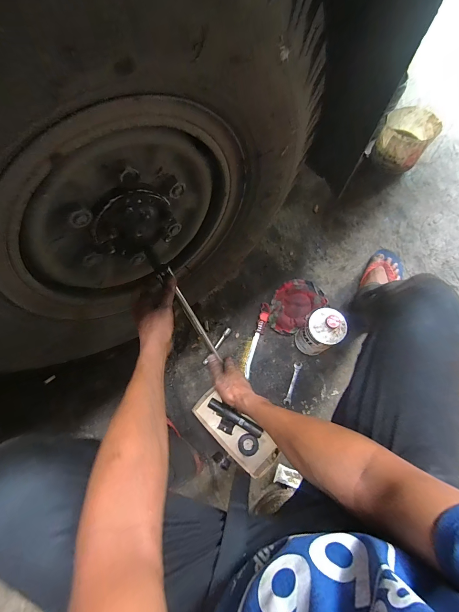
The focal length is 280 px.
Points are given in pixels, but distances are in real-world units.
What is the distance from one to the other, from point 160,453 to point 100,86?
375 mm

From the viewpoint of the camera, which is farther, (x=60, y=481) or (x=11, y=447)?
(x=11, y=447)

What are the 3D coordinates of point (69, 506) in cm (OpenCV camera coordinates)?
(-17.2, 21.5, 30.1)

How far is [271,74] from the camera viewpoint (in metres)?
0.337

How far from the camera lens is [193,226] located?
0.573 meters

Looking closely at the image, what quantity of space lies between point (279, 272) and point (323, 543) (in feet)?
2.271

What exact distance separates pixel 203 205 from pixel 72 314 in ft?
1.027

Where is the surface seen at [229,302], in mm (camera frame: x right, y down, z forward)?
(-1, -9, 835)

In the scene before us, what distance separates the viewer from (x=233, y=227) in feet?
1.949

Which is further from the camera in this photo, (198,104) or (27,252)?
(27,252)

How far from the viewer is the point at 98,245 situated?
452 millimetres

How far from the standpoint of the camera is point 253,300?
847mm

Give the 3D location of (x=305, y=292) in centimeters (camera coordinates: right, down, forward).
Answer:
(22.8, -4.0, 84.6)

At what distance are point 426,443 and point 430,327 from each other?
14.3 cm

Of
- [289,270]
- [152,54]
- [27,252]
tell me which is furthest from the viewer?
[289,270]

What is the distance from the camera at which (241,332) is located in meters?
0.821

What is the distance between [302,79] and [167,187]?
24.5 cm

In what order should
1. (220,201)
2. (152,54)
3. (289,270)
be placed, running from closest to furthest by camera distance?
(152,54) < (220,201) < (289,270)

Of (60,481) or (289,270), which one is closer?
(60,481)

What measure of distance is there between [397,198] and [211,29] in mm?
926

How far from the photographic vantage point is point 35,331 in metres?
0.453

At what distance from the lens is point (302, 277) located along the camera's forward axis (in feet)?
2.837

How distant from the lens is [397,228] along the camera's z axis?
923 mm
